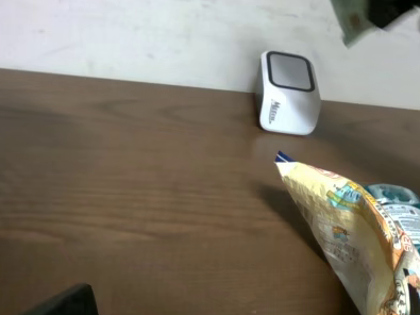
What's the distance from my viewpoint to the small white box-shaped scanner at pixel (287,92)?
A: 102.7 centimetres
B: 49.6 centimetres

B

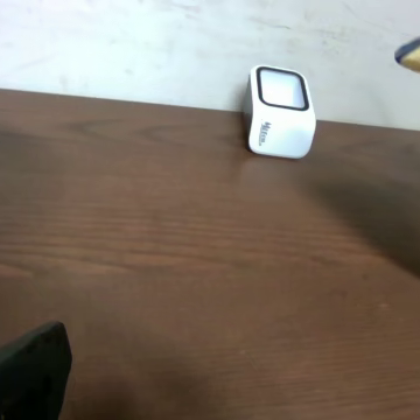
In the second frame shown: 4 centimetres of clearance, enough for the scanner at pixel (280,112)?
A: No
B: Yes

A

